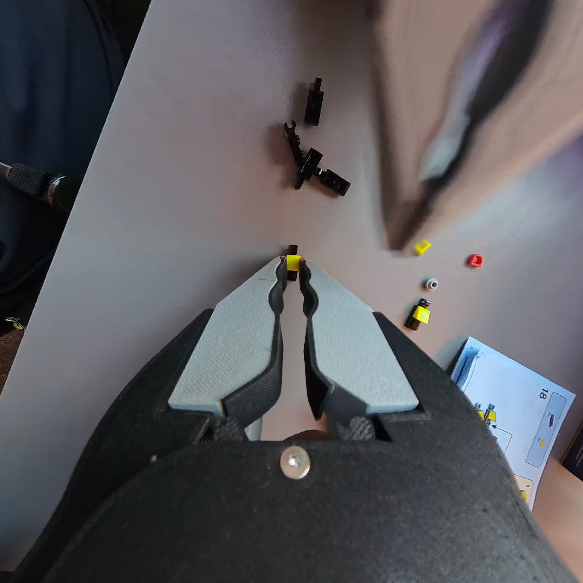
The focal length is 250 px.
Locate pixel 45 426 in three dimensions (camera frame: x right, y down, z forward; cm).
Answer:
(-15.7, 8.6, 16.6)

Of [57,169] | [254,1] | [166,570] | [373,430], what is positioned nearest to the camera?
[166,570]

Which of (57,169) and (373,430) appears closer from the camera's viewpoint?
(373,430)

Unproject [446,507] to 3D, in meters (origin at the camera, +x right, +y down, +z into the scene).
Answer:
(0.027, 0.037, 0.045)

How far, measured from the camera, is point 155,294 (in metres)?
0.155

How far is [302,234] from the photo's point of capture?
15.4cm

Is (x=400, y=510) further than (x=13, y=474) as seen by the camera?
No

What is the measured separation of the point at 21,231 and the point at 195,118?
6.45 inches

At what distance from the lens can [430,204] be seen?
74 millimetres

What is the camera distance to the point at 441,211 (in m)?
0.075

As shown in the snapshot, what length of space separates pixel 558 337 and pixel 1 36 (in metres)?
0.405

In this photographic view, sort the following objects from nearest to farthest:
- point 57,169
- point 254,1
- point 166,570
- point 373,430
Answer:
1. point 166,570
2. point 373,430
3. point 254,1
4. point 57,169

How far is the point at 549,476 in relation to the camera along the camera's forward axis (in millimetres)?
204

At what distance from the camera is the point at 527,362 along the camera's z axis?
182 mm

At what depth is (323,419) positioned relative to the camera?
7.07 inches

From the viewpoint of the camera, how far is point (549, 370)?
0.607ft

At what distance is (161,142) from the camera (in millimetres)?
139

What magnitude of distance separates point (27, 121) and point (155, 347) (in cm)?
17.1

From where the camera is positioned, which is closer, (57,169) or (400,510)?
(400,510)

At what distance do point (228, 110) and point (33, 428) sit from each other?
22.9cm

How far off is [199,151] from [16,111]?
0.419 feet

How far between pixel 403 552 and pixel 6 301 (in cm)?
36.7

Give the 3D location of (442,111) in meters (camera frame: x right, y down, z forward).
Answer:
(0.037, -0.045, 0.062)
